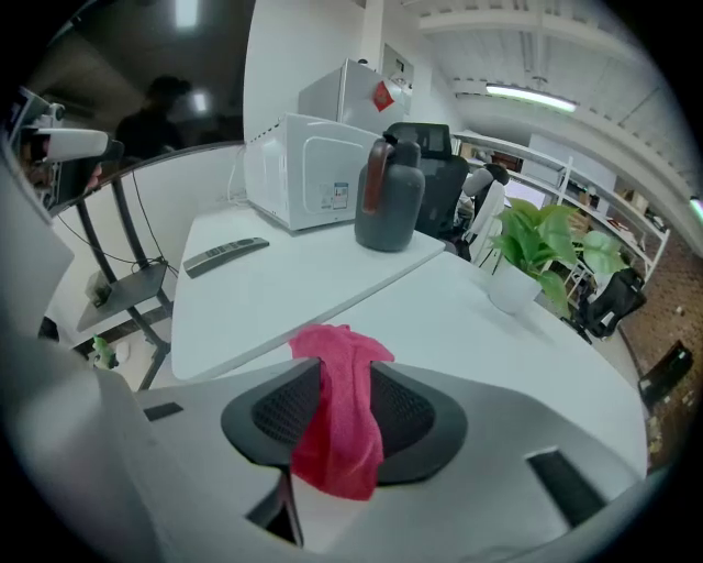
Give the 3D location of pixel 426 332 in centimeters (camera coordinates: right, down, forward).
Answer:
(10.4, 7.1, 19.8)

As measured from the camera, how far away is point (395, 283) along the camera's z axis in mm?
276

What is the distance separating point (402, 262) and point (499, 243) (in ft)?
0.625

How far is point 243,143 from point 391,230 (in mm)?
589

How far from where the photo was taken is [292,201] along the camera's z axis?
0.328 metres

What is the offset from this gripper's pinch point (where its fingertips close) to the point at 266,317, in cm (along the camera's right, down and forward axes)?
(-9.2, -0.6, 8.1)

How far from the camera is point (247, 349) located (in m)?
0.149

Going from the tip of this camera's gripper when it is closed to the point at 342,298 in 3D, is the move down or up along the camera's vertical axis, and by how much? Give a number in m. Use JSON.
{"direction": "up", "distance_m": 0.026}

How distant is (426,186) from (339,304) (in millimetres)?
793

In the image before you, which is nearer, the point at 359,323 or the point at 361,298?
the point at 359,323

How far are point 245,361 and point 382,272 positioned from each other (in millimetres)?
242

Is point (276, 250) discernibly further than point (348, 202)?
No

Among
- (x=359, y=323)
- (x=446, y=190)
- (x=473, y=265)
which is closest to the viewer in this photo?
(x=359, y=323)

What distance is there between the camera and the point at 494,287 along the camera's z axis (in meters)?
0.256

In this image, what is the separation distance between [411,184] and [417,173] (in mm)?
31

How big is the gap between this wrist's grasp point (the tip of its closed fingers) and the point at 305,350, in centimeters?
5.9

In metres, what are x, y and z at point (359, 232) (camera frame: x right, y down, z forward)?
(0.027, -0.102, 0.358)

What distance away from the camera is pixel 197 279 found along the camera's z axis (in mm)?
224

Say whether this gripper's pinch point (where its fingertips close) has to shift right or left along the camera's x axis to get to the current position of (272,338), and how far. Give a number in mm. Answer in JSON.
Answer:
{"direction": "left", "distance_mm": 74}

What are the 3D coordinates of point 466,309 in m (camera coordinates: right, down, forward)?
(0.198, 0.051, 0.238)

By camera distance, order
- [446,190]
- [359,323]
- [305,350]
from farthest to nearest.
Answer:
[446,190], [359,323], [305,350]

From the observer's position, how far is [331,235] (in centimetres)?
40.1

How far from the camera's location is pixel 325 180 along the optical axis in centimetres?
34.9

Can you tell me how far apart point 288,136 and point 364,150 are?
0.683 feet

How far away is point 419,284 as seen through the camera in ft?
0.921

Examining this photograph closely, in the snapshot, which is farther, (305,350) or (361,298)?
(361,298)

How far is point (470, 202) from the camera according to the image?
5.864ft
